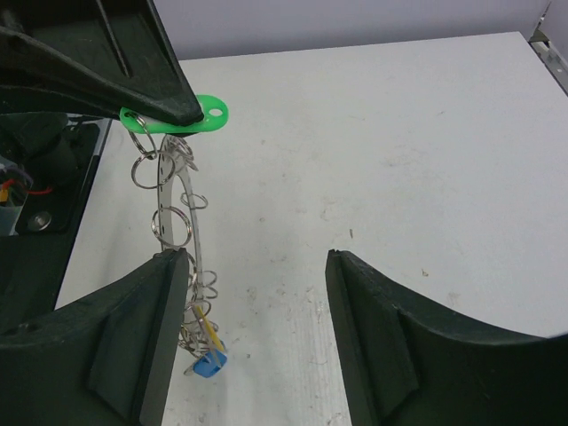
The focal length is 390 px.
**Which sits closer to the camera, the surface at (139, 75) or the surface at (99, 223), in this frame?**
the surface at (139, 75)

**Of the surface at (116, 158) and the surface at (88, 64), which one is farther from the camera?**
the surface at (116, 158)

**Which is closer to the camera if you compare the surface at (27, 175) and the surface at (81, 314)?**
the surface at (81, 314)

**How far does the camera sit from the surface at (118, 197)? Round it.**
about 20 inches

